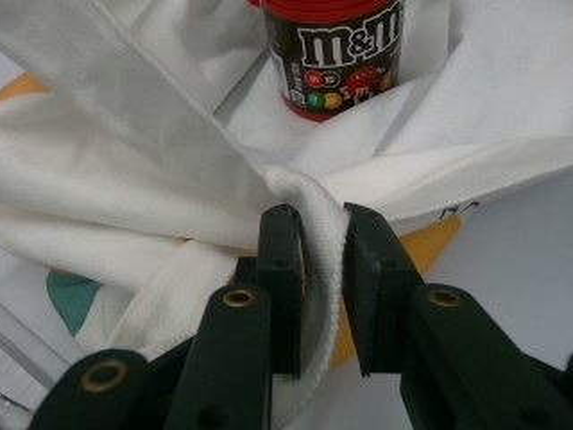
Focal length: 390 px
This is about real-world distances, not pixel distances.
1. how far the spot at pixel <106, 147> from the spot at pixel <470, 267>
5.4 in
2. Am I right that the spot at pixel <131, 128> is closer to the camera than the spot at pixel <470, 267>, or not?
yes
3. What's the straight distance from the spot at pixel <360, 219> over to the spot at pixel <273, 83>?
5.9 in
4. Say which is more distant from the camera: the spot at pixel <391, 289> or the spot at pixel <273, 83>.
the spot at pixel <273, 83>
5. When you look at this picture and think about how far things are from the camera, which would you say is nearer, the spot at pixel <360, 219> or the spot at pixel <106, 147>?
the spot at pixel <360, 219>
